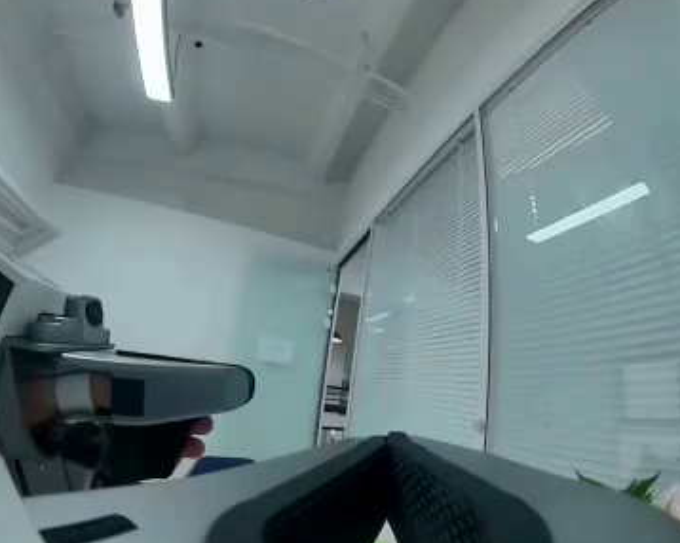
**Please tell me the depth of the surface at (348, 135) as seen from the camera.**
It's 2655 mm away.

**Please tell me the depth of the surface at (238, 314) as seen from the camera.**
It's 2469 mm away.

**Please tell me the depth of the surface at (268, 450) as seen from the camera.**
It's 2218 mm away.

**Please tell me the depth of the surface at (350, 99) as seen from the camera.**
It's 2084 mm away.

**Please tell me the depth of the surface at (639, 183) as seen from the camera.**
It's 380 mm away.

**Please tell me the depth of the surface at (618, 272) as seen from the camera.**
It's 399 mm away.

